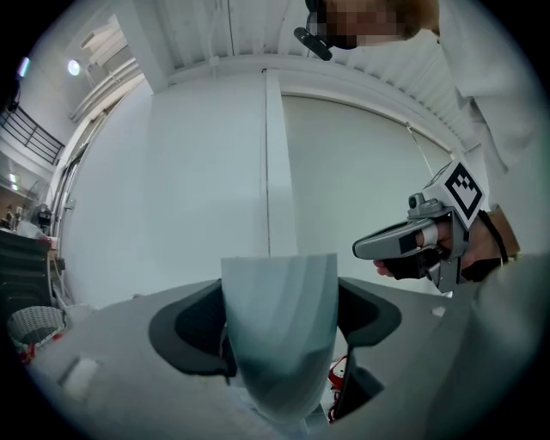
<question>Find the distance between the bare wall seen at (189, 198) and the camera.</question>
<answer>The bare wall seen at (189, 198) lies at roughly 18.6 inches from the camera.</answer>
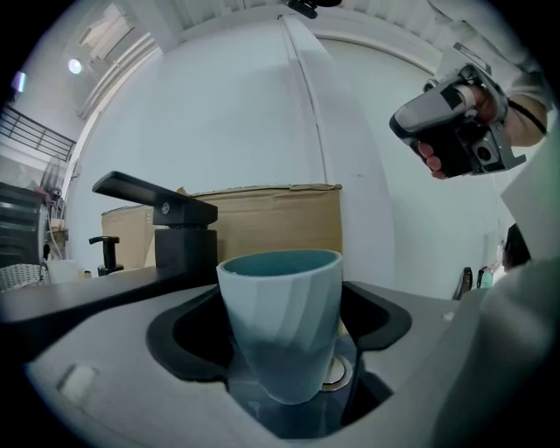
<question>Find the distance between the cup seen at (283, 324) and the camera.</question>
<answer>The cup seen at (283, 324) lies at roughly 3.0 inches from the camera.</answer>
